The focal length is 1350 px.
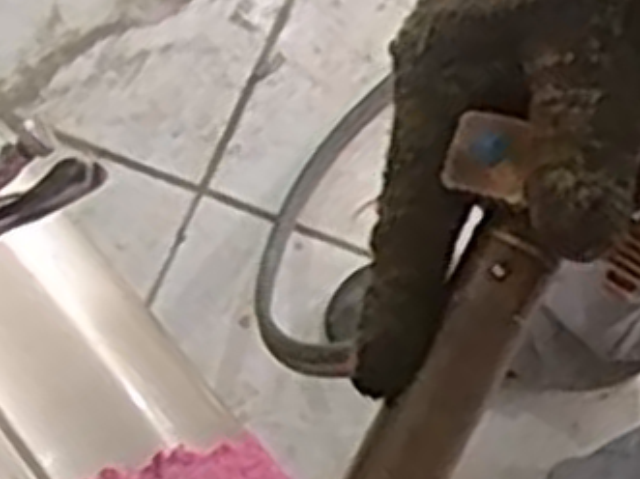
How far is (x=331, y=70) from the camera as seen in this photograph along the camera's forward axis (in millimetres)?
1379

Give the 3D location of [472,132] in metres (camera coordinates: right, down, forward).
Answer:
(0.041, -0.029, 0.368)

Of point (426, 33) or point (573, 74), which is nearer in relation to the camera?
point (573, 74)

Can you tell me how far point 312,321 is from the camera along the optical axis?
1.259 m

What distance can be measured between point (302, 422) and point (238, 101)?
0.341m

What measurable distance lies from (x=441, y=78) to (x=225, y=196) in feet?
3.102

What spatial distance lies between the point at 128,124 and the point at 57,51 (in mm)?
114

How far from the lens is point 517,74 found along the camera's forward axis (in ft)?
1.222

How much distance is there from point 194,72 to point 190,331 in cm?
28.6

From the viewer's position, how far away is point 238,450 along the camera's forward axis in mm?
550

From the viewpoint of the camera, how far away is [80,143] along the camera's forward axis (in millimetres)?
1334

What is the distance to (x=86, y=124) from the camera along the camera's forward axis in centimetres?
134.6

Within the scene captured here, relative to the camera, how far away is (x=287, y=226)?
1274 mm

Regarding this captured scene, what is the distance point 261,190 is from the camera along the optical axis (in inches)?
51.99

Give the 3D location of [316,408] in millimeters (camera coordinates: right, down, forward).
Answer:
(-4, 155, 1232)

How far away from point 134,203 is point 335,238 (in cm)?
19.6

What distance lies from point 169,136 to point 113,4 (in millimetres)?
170

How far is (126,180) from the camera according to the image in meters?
1.304

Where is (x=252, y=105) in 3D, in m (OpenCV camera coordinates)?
(-0.069, -0.135, 1.359)
